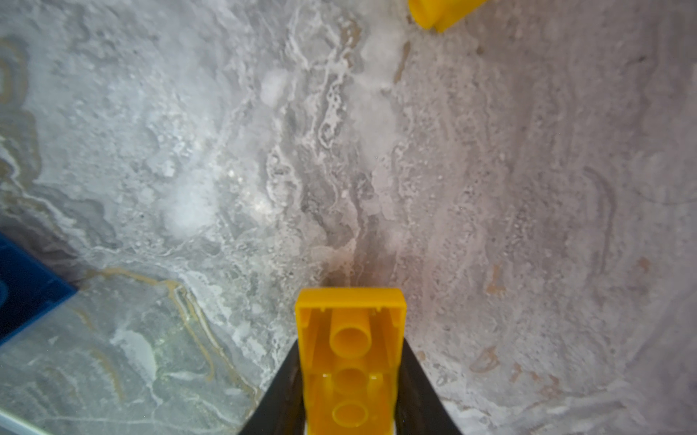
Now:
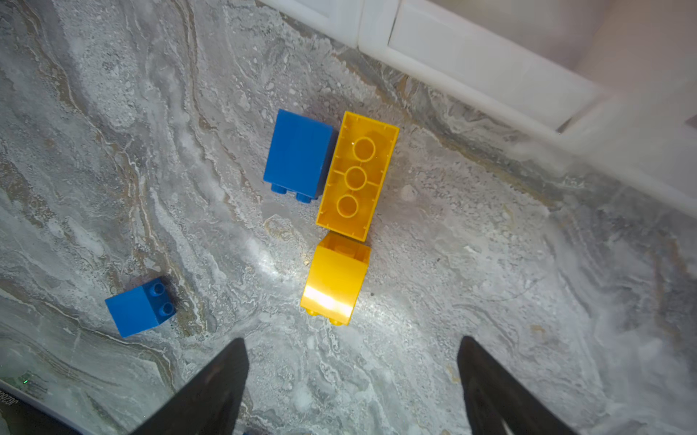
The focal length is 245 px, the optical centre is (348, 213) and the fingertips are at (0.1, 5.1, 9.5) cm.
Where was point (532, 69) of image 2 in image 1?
out of view
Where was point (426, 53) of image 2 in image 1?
out of view
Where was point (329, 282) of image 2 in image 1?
out of view
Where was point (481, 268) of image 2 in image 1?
[676, 127]
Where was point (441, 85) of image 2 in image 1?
out of view
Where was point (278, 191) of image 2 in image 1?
out of view
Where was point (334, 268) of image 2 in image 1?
out of view
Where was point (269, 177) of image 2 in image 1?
out of view
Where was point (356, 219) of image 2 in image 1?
out of view
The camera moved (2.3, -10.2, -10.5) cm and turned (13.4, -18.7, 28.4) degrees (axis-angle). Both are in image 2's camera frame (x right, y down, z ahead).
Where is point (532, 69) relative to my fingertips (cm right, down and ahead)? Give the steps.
Match in image 1: out of view, so can't triangulate
Estimated depth ≈ 10.3 cm
Right of the camera ≈ 7.7 cm
Down from the camera ≈ -5.7 cm
From the fingertips = (right, down, depth) - fingertips = (7.7, -5.7, 10.3) - (0.1, 5.1, 9.5) = (7.6, -10.8, 0.8) cm
Is that point where the fingertips would close? no
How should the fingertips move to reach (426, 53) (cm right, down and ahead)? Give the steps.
Match in image 1: out of view, so can't triangulate
Estimated depth ≈ 11.4 cm
Right of the camera ≈ 3.6 cm
Down from the camera ≈ -6.9 cm
From the fingertips = (right, down, depth) - fingertips = (3.6, -6.9, 11.4) - (0.1, 5.1, 9.5) = (3.5, -12.0, 1.9) cm
Is that point where the fingertips would close? no
